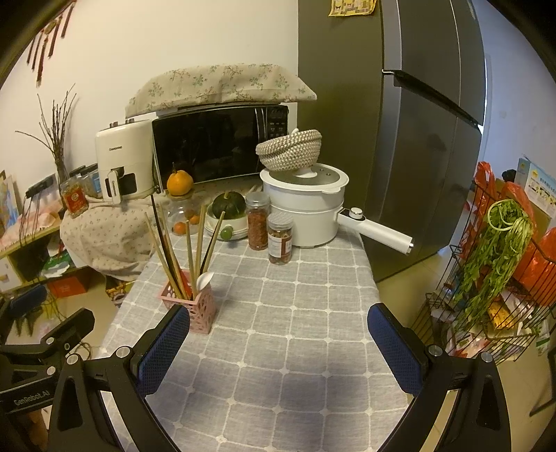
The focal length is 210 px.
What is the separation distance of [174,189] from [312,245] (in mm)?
416

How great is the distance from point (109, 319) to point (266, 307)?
77.2 centimetres

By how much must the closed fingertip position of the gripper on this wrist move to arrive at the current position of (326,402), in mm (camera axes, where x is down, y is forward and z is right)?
(208, 130, 72)

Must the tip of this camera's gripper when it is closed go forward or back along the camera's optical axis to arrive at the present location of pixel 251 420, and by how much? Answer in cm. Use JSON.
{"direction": "forward", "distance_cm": 10.8}

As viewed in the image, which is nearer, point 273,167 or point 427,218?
point 273,167

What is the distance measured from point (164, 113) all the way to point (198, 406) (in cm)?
71.7

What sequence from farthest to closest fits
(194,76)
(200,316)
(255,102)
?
(255,102) > (194,76) > (200,316)

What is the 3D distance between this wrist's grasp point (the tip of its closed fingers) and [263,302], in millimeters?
317

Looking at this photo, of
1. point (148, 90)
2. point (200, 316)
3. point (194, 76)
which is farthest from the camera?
point (194, 76)

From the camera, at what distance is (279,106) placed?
0.60 metres

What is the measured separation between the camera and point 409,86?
386mm

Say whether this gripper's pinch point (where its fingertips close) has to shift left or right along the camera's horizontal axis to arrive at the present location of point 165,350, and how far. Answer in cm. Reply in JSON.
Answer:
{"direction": "left", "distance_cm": 5.1}

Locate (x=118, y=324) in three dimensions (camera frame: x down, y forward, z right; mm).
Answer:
(176, 348, -354)

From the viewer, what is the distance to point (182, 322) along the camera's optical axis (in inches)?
3.79

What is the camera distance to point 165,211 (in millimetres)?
684

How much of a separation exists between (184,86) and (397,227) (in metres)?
0.83

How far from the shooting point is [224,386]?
0.927 feet

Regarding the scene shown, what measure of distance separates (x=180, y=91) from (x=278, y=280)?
59.3 cm

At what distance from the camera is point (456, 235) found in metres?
1.11

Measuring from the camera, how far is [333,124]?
2.285 feet

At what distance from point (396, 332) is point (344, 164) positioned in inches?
29.05

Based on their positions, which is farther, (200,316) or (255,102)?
(255,102)

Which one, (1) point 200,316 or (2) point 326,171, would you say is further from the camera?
(2) point 326,171

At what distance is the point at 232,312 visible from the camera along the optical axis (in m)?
0.41

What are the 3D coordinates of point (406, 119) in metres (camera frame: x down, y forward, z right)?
(-0.344, 0.439, 0.350)

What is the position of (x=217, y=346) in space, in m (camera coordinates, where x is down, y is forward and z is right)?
(0.185, 0.345, -0.112)

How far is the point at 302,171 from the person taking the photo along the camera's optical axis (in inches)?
20.73
